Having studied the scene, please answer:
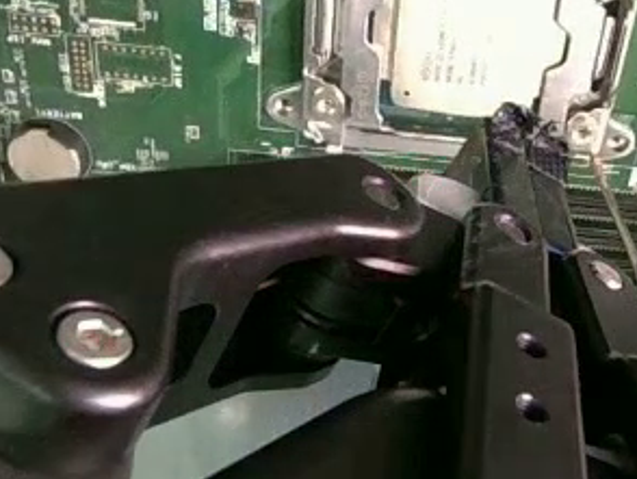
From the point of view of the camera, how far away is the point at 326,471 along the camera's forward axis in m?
0.076

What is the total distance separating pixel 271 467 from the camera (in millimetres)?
74

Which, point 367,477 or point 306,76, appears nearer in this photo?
point 367,477

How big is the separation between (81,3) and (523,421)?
0.617ft

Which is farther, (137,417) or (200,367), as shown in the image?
(200,367)

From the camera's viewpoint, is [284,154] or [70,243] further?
[284,154]

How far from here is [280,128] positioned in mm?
244

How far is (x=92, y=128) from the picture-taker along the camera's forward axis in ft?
0.826

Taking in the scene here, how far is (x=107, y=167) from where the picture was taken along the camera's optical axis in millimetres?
258

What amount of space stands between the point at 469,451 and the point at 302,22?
0.557ft

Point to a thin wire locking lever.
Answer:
(631,243)

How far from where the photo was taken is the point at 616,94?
21.9 cm

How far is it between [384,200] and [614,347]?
0.035 metres

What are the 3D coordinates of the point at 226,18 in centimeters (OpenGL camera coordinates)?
(-2.4, 5.8, -22.8)

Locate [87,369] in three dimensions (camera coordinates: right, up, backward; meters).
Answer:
(-0.018, -0.010, -0.070)

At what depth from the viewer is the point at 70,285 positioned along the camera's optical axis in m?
0.077

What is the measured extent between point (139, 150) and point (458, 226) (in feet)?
0.480

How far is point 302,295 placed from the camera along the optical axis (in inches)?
4.24
